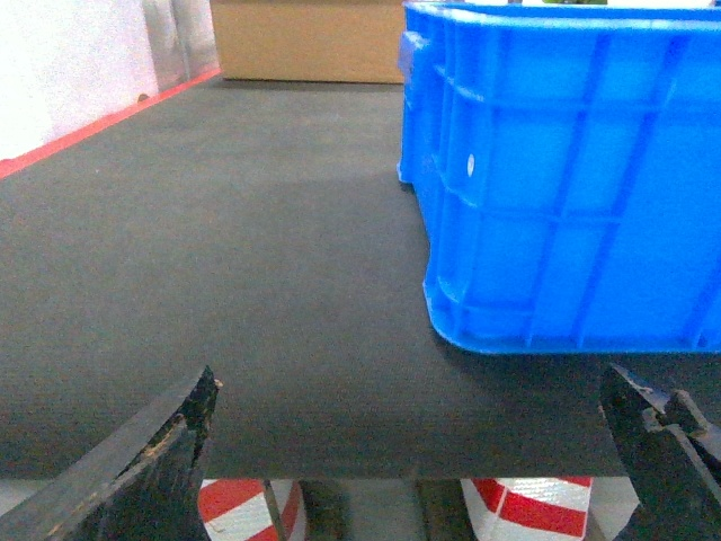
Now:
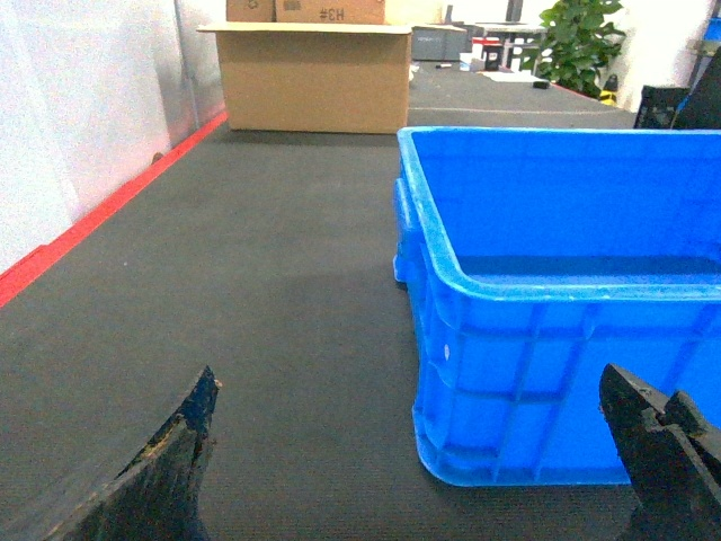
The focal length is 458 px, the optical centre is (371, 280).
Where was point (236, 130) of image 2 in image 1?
[228, 79]
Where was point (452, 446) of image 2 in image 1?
[475, 301]
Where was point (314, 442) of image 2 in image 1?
[305, 316]
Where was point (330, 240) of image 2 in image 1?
[327, 156]
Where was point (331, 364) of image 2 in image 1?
[326, 250]
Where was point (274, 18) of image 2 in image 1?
out of view
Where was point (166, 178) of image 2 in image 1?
[150, 111]
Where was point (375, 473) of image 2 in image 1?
[379, 346]
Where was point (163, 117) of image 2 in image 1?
[150, 56]
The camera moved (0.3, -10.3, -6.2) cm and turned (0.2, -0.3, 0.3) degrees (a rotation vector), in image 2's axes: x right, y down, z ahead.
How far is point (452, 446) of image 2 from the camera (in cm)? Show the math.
In image 1: (475, 301)
Lens distortion: small
Without the rotation = (475, 301) rotated by (-0.2, 0.3, -0.3) degrees = (478, 302)
Shift in y = 302 - 446 = -144 px
Pixels from centre = 302 - 280 = 22 px
Depth = (focal length × move down - pixels from centre × move ahead) / shift = (458 × (-10.3) - 22 × (-6.2)) / (-144) = (-4717.4 - (-136.4)) / (-144) = -4581 / (-144) = 31.8 cm
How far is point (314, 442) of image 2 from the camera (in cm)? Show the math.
In image 1: (305, 316)
Lens distortion: small
Without the rotation = (305, 316) rotated by (-0.2, 0.3, -0.3) degrees = (308, 318)
Shift in y = 318 - 442 = -124 px
Pixels from centre = 318 - 280 = 38 px
Depth = (focal length × move down - pixels from centre × move ahead) / shift = (458 × (-10.3) - 38 × (-6.2)) / (-124) = (-4717.4 - (-235.6)) / (-124) = -4481.8 / (-124) = 36.1 cm
